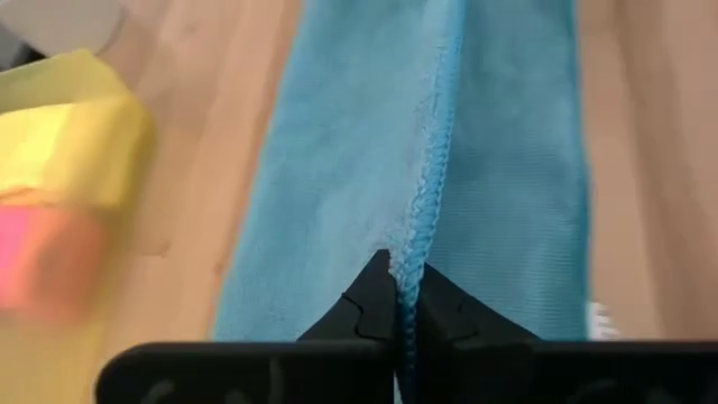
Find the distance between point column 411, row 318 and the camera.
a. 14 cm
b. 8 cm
b
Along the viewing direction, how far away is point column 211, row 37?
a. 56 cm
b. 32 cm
b
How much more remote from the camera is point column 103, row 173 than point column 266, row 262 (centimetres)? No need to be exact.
5 cm
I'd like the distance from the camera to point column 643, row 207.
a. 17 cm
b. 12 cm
a
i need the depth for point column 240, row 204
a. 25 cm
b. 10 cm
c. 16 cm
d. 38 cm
a
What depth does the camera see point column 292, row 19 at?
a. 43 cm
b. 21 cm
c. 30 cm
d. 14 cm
c
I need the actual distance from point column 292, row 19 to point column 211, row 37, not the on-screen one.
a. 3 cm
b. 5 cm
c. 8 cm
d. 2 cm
c
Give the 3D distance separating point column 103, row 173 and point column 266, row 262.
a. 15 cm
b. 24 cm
a
